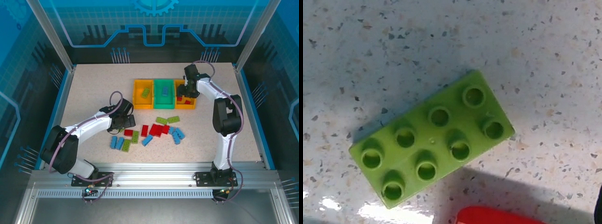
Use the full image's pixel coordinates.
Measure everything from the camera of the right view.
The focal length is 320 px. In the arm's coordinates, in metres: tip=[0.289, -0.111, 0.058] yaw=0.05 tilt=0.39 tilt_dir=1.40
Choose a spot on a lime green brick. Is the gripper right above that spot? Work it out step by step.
Lime green brick: at (432, 136)
Spot straight below the gripper: (437, 161)
Gap right in the image ≈ -0.001 m
Gap up in the image ≈ 0.010 m
Image right, in the arm's axes = (cos(yaw), sin(yaw)) = (cos(0.05), sin(0.05)) = (0.999, 0.050)
Image up, in the arm's axes = (-sin(yaw), cos(yaw)) = (-0.050, 0.999)
Move = gap right × image right + gap up × image up = -0.001 × (0.999, 0.050) + 0.010 × (-0.050, 0.999) = (-0.001, 0.010) m
Target = tip + move = (0.289, -0.111) + (-0.001, 0.010) = (0.288, -0.101) m
Length of the move = √((-0.001)² + 0.010²) = 0.010 m
Lined up (within 0.02 m)? 0.010 < 0.02, so yes
